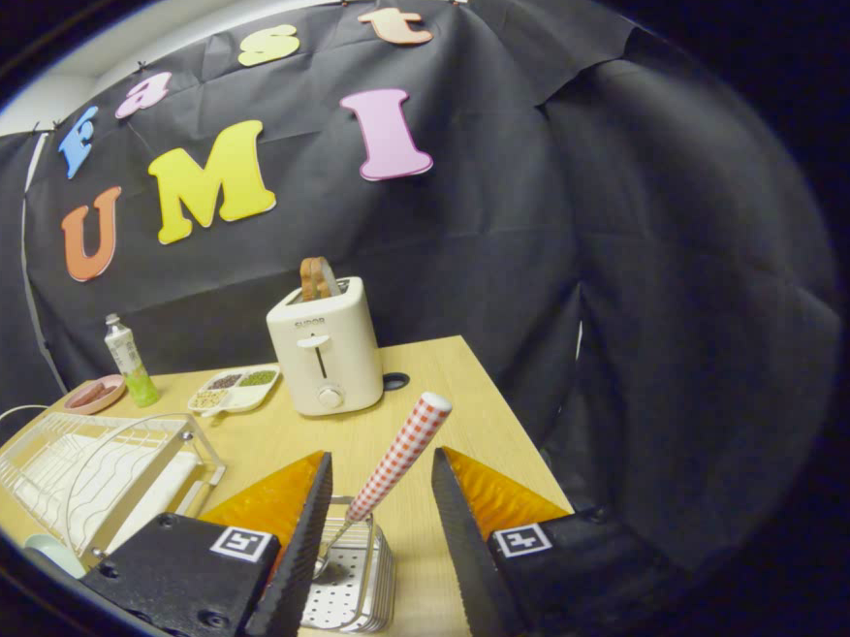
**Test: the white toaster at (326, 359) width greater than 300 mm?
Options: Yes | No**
No

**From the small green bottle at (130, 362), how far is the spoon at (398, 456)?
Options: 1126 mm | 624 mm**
624 mm

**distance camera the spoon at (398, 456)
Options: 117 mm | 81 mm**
117 mm

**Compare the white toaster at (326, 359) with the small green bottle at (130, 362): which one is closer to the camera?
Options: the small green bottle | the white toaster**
the white toaster

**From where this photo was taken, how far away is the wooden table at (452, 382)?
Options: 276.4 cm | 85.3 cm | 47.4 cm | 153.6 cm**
47.4 cm

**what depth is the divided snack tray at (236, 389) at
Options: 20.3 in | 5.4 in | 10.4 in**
20.3 in

